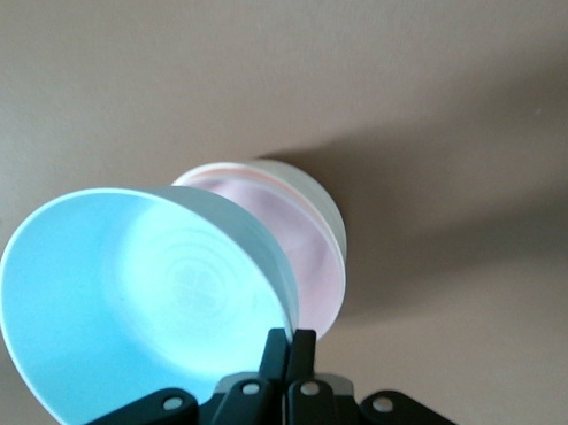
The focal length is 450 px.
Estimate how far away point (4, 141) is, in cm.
33.3
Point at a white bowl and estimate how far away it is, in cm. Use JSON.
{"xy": [312, 192], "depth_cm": 24.6}
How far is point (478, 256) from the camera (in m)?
0.253
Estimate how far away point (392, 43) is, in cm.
22.7
